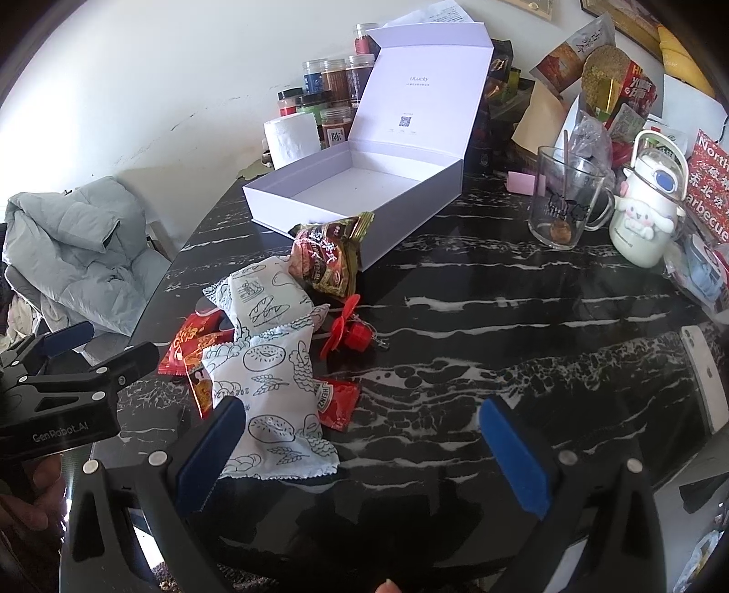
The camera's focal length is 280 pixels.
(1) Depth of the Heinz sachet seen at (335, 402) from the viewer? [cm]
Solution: 18.9 centimetres
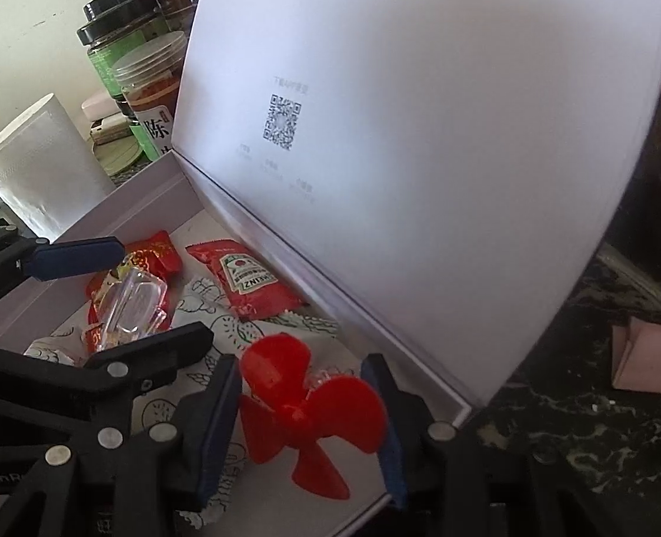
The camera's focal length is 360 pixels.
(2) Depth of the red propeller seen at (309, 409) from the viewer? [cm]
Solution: 9.1 centimetres
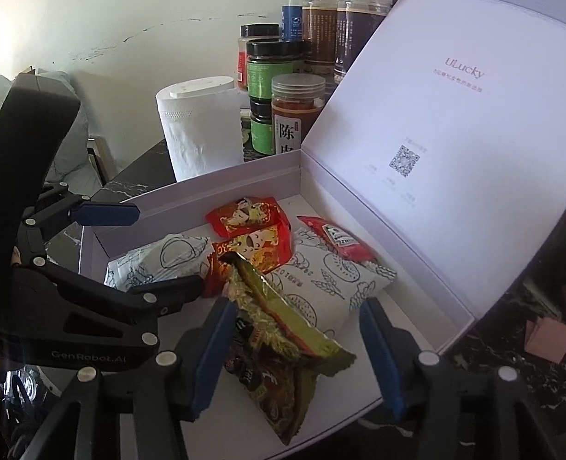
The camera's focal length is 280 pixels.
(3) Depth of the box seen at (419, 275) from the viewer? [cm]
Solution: 17.7 centimetres
